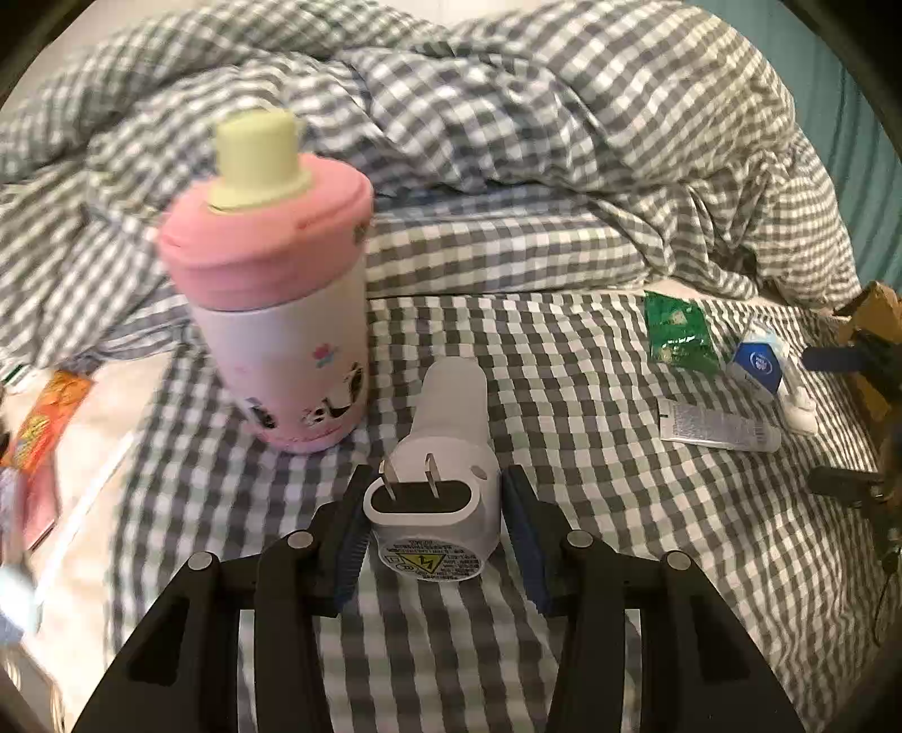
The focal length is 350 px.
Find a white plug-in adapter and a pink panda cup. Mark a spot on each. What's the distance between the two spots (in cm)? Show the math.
White plug-in adapter: at (446, 446), depth ≈ 11.2 cm
Pink panda cup: at (282, 316), depth ≈ 10.6 cm
Difference in the image plane ≈ 6.9 cm
Depth difference = 11.2 − 10.6 = 0.6 cm
Distance = √(difference in the image plane² + depth difference²) = √(6.9² + 0.6²) = 6.9 cm
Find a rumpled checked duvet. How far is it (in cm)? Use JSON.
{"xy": [508, 141], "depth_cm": 16.3}
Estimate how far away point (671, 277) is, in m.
0.299
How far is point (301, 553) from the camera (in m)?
0.072
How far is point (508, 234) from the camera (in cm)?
21.9
